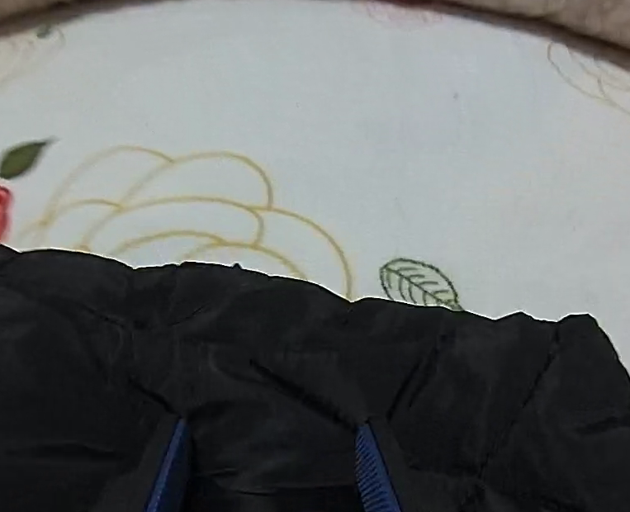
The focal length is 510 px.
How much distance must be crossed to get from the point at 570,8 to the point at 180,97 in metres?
0.312

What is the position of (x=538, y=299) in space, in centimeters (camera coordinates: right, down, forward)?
(10.1, 1.8, 21.4)

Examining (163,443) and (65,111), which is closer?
(163,443)

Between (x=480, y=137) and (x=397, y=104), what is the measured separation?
54mm

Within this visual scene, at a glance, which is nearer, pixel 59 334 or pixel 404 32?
pixel 59 334

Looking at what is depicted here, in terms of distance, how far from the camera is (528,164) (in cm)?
26.9

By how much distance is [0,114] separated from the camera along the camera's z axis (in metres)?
0.322

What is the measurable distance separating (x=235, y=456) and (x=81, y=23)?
1.467 feet

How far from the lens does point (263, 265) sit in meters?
0.227

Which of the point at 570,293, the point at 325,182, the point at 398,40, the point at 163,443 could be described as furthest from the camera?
the point at 398,40

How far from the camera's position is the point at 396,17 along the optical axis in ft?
1.253

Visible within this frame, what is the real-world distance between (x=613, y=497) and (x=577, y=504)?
1.3 centimetres

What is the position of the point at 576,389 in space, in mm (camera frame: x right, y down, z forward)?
(85, 40, 144)

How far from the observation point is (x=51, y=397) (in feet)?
0.417

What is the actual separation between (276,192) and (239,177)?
23mm

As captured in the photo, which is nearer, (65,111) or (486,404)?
(486,404)

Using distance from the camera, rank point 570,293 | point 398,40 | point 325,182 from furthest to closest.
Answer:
point 398,40 → point 325,182 → point 570,293

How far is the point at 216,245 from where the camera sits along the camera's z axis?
0.770ft

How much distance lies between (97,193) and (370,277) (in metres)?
0.154

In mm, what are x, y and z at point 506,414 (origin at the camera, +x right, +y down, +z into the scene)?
(59, 46, 141)

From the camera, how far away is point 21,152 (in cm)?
28.9

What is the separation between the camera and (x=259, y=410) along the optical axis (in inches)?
5.21

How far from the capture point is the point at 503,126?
0.289 meters
